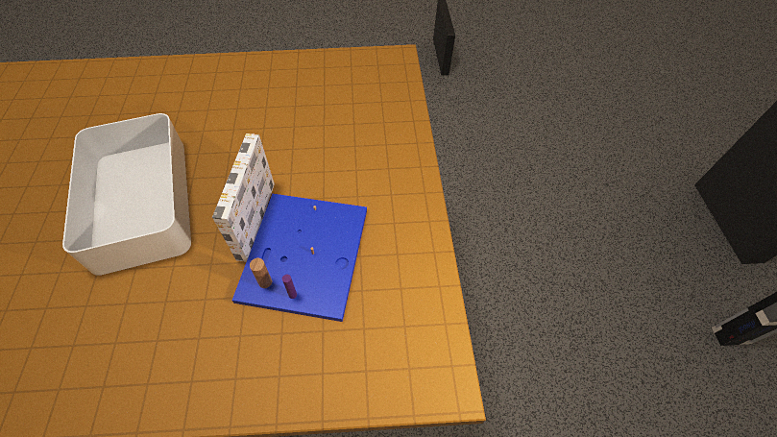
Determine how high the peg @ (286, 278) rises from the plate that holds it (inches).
2.3 inches.

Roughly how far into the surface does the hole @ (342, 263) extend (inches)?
0.2 inches.

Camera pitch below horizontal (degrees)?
57°.

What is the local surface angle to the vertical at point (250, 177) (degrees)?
0°.

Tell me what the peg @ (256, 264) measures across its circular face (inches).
0.8 inches.

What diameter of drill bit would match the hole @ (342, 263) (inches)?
0.8 inches.

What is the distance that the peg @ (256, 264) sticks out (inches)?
2.3 inches.

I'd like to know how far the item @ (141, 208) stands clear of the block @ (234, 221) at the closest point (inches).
3.3 inches.

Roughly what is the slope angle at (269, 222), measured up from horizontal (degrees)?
0°.

